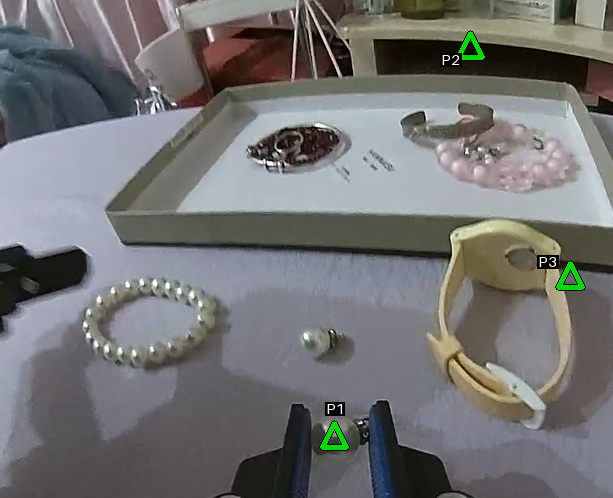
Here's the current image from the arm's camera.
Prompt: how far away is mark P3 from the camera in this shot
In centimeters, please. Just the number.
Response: 19.5

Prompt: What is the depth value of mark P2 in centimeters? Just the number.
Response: 69.1

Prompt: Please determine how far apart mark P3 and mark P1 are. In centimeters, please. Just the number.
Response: 14.8

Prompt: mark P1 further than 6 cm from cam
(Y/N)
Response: Y

